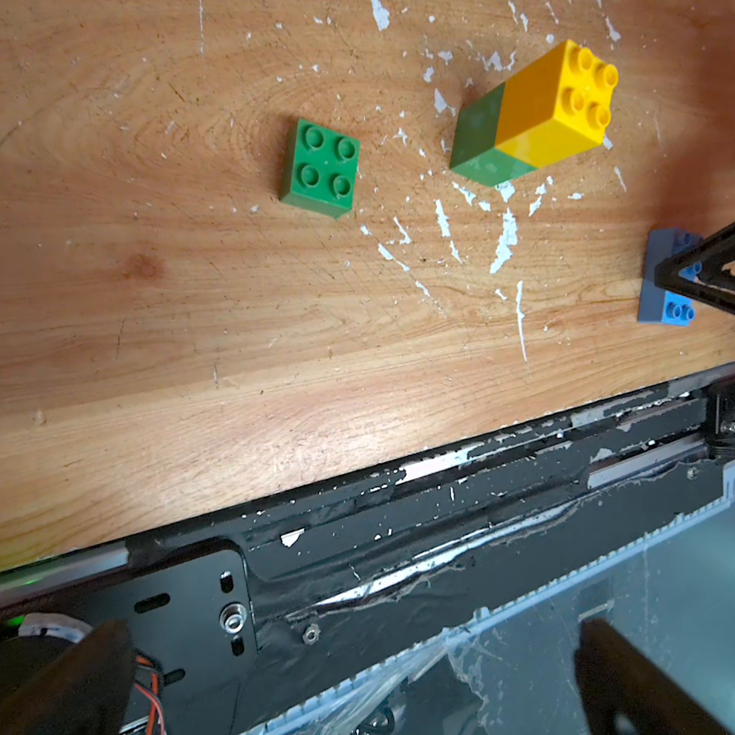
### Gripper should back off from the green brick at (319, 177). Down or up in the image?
Down.

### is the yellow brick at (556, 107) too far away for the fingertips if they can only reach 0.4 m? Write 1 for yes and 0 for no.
0

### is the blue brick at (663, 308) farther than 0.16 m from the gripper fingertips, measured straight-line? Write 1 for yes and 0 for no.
1

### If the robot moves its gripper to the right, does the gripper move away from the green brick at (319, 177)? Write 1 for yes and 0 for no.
1

